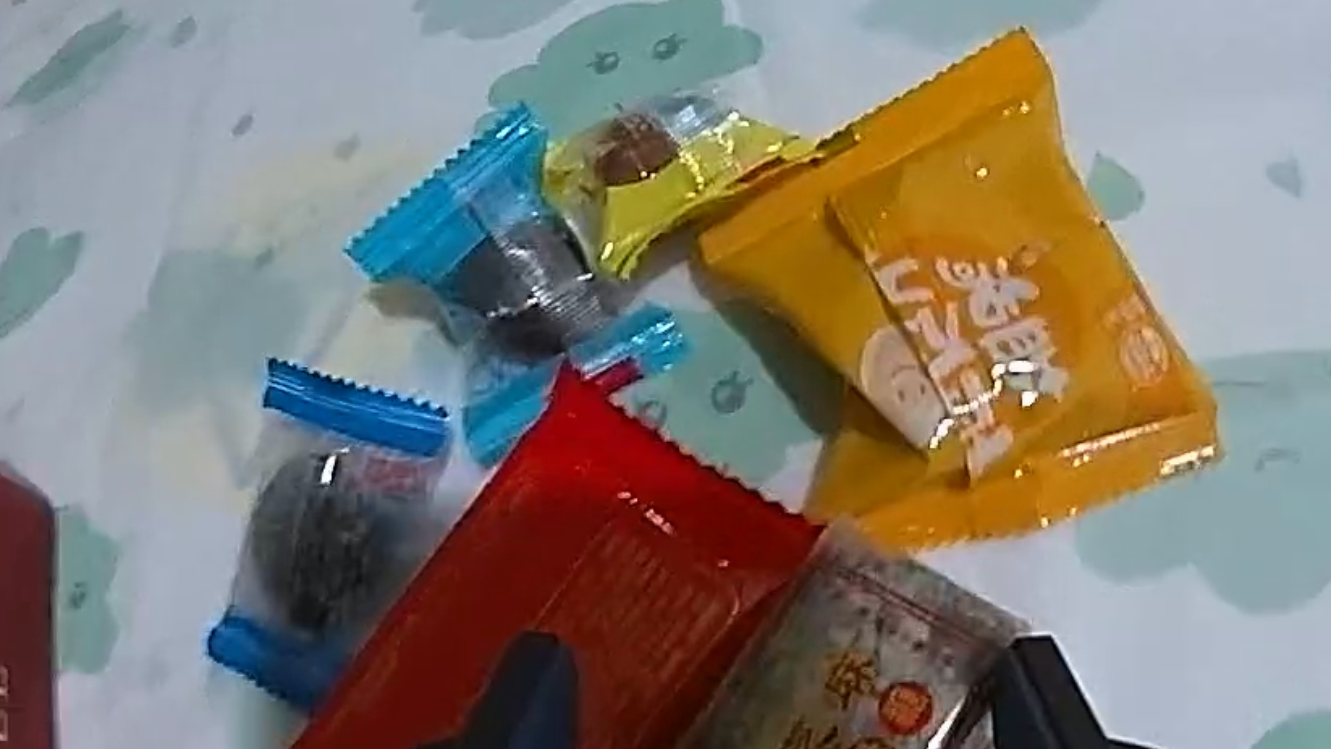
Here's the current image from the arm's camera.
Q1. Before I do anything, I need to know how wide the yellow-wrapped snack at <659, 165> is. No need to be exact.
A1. 3 centimeters

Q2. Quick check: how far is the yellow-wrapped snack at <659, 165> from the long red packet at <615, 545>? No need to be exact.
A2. 6 centimeters

